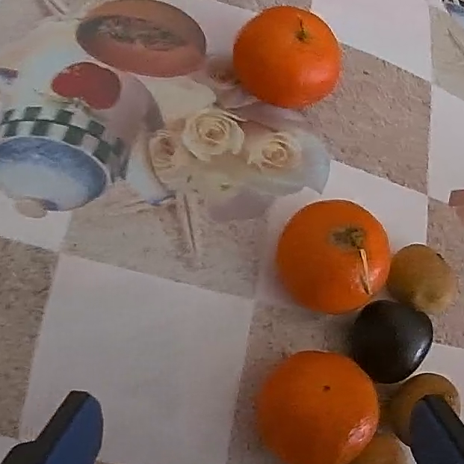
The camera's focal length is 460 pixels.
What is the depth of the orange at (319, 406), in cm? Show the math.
Real size ≈ 3.5 cm
Edges: (278, 456), (356, 364)
Size in pixels = √((356 − 278)² + (456 − 364)²) = 121 px
Distance from the camera = focal length × real size / size in pixels = 460 × 3.5 / 121 = 13.3 cm
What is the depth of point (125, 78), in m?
0.154
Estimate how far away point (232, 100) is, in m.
0.164
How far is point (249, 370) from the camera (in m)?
0.146
